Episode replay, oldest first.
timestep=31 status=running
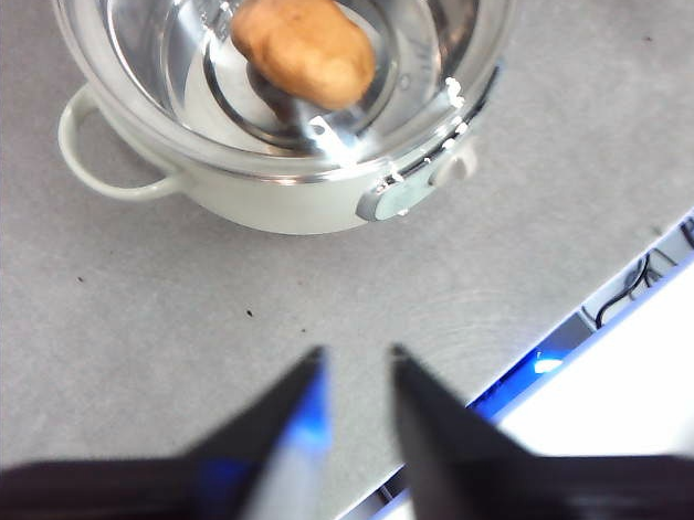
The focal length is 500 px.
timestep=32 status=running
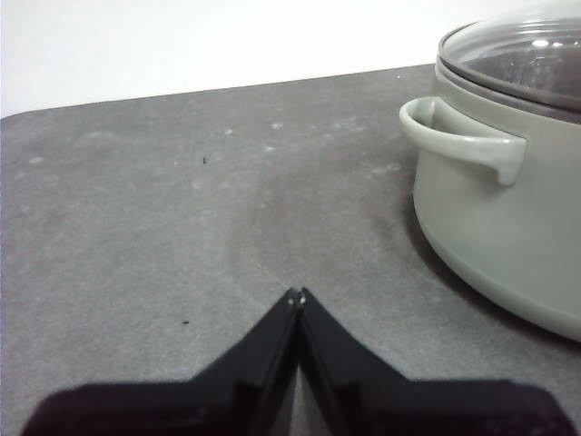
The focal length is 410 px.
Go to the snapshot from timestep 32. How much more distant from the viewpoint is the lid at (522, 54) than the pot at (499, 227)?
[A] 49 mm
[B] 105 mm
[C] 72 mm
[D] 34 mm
B
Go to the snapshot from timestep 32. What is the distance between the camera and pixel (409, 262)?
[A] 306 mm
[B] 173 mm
A
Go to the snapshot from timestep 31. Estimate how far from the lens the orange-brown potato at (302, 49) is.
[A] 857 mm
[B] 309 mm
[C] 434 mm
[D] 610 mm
B
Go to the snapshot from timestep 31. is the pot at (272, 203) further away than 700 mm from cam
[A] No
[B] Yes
A
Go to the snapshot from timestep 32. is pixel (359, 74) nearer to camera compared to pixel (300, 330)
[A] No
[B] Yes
A
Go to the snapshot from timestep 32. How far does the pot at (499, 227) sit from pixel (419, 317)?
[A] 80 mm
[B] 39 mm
A
